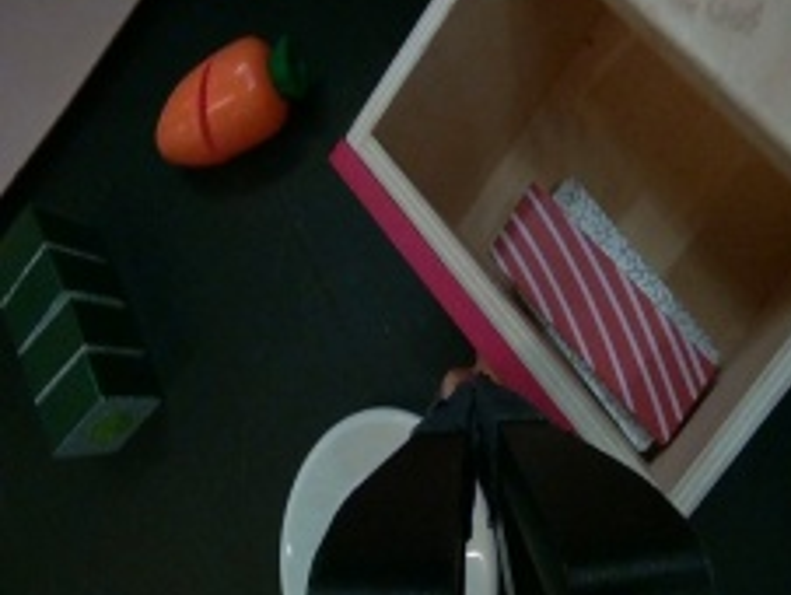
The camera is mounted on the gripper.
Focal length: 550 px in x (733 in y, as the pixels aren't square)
**Where, left or right, would the drawer near column 519, row 75 be in a left-right mirrored copy of the picture? Answer in JSON.**
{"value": "left"}

**In an unaltered print of this photo, which half, right or left, should you tell a friend to check for the part of the drawer near column 519, row 75? Answer in JSON.**
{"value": "right"}

